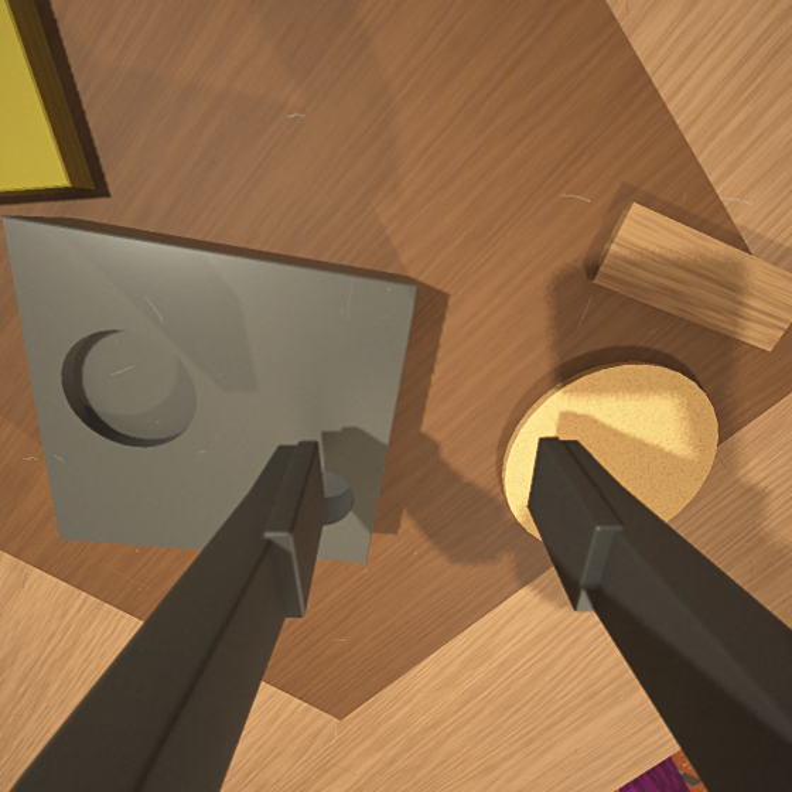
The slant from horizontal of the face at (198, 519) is 0°.
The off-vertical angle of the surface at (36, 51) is 0°.
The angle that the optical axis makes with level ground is 67°.
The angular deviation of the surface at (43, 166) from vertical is 90°.
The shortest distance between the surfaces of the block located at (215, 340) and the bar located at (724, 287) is 0.065 m.
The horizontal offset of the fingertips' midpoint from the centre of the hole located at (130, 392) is 0.091 m.
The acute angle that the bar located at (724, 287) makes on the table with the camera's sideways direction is 20°.
